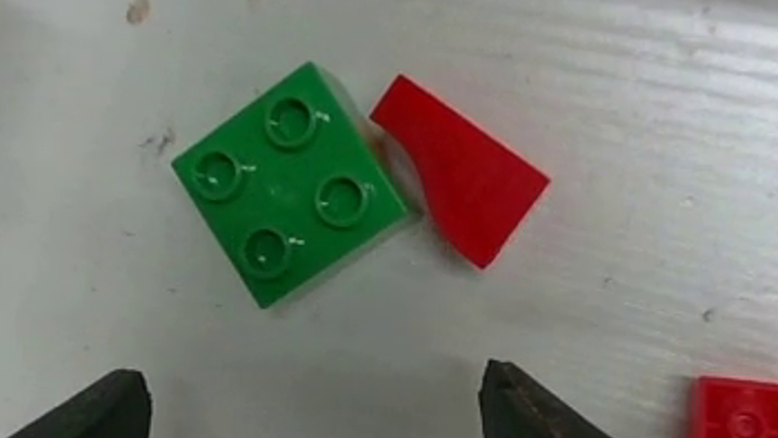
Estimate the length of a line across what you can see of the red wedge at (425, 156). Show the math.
Actual size ≈ 3.2 cm
Endpoints: (371, 117), (517, 225)
Apparent size = √((517 - 371)² + (225 - 117)²) = 182 px
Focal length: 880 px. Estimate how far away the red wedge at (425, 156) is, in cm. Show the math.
Distance = focal length · actual size / apparent size = 880 · 3.2 / 182 = 15.5 cm
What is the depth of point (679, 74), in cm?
15.4
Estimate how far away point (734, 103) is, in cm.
15.3
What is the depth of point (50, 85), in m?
0.18
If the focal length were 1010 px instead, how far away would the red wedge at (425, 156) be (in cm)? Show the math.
Distance = focal length · actual size / apparent size = 1010 · 3.2 / 182 = 17.8 cm
